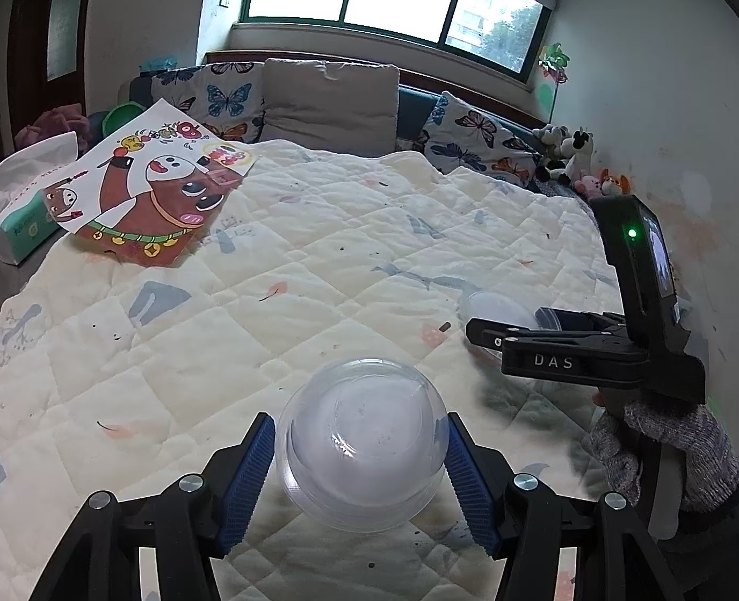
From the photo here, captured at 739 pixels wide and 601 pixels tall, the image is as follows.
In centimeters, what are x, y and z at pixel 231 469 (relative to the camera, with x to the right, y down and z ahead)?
(-3.8, 4.6, 7.8)

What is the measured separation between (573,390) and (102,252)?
44.2 cm

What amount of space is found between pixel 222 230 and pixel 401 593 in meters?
0.318

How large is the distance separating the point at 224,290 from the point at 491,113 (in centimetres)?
190.8

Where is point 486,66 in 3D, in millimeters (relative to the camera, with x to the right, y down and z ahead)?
(811, -1629, 1763)

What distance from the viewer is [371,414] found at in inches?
4.78

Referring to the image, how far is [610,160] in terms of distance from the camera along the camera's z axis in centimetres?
122.0

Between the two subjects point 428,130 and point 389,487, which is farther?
point 428,130

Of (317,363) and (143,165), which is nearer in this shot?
(317,363)

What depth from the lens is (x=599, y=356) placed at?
0.137 m

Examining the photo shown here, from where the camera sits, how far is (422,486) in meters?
0.114

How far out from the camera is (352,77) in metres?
1.206

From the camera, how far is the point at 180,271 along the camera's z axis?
0.795 feet

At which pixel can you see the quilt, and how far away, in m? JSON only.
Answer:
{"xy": [195, 314], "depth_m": 0.216}

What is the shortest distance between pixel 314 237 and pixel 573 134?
179.7 cm

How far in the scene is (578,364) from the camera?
0.479 feet

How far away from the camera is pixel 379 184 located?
421 mm

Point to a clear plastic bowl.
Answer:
(362, 445)

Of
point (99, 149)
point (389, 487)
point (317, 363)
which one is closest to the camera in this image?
point (389, 487)
